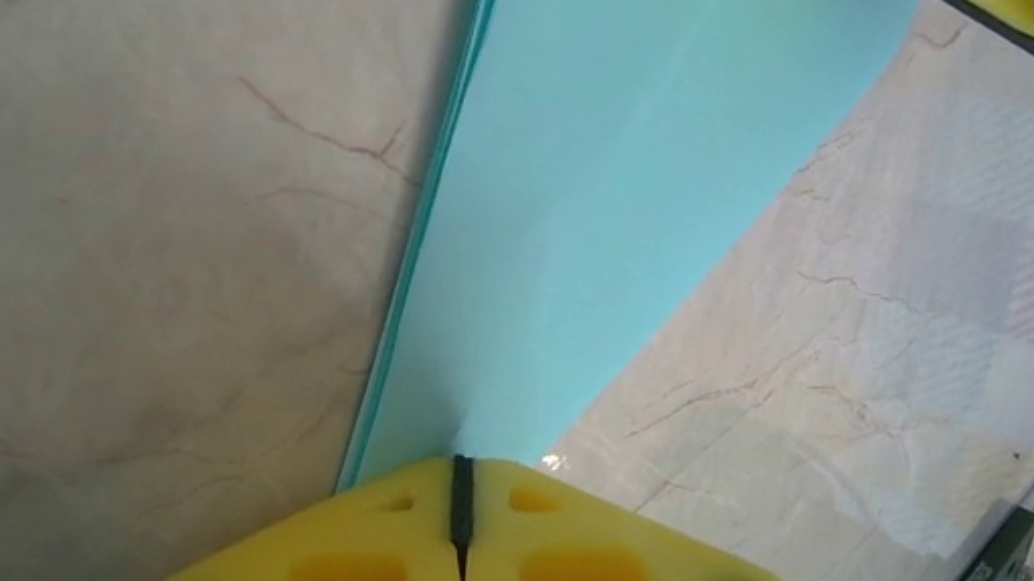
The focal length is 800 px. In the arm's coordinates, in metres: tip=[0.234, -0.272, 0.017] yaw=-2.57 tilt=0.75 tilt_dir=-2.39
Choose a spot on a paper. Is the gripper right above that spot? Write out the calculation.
Paper: at (628, 122)
Spot straight below the gripper: (445, 494)
Offset right in the image ≈ 0.029 m
Offset up in the image ≈ 0.041 m
Image right, in the arm's axes = (cos(yaw), sin(yaw)) = (cos(-2.57), sin(-2.57)) = (-0.841, -0.541)
Image up, in the arm's axes = (-sin(yaw), cos(yaw)) = (0.541, -0.841)
Move = offset right × image right + offset up × image up = 0.029 × (-0.841, -0.541) + 0.041 × (0.541, -0.841) = (-0.002, -0.050) m
Goal = tip + move = (0.234, -0.272) + (-0.002, -0.050) = (0.232, -0.322) m
Distance to move = √((-0.002)² + (-0.050)²) = 0.050 m
Lined up (within 0.02 m)? 0.050 ≥ 0.02, so no
